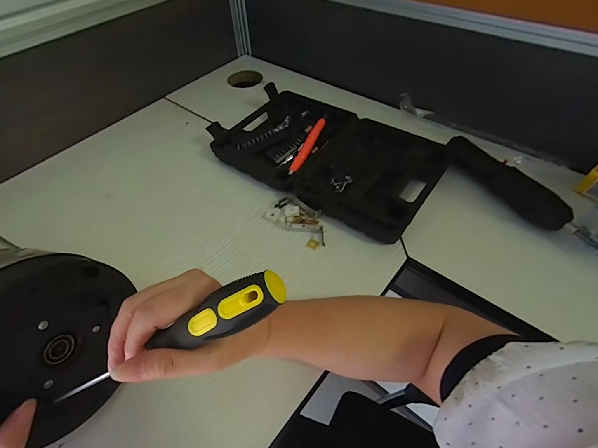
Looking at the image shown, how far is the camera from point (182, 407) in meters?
0.286

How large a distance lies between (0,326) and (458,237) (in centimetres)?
49.9

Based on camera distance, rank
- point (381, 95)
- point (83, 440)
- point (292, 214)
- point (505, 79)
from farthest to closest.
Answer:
point (381, 95)
point (505, 79)
point (292, 214)
point (83, 440)

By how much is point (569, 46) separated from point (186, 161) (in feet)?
1.836

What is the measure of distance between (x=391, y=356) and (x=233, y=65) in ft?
2.419

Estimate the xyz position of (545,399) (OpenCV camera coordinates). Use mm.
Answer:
(165, 118, 204)

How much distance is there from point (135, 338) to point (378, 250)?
299 mm

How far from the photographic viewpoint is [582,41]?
0.392 metres

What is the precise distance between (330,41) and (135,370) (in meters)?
0.728

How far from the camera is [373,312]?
281mm

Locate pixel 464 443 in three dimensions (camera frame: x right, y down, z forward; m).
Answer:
(0.126, 0.168, 0.228)

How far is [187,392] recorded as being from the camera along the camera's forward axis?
0.960 ft

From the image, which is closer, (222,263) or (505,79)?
(222,263)

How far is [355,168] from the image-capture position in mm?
489

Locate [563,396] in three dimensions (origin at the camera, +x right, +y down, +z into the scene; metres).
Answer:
(0.172, 0.113, 0.199)

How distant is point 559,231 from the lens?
1.306 feet

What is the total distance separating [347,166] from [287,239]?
0.163 m

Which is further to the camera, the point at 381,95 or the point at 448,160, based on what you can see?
the point at 381,95

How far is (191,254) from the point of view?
39.8cm

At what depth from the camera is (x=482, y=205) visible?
43.4 centimetres

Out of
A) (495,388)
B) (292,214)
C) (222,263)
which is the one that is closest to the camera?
(495,388)

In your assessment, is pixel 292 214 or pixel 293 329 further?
pixel 292 214

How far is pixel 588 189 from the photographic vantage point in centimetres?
43.8
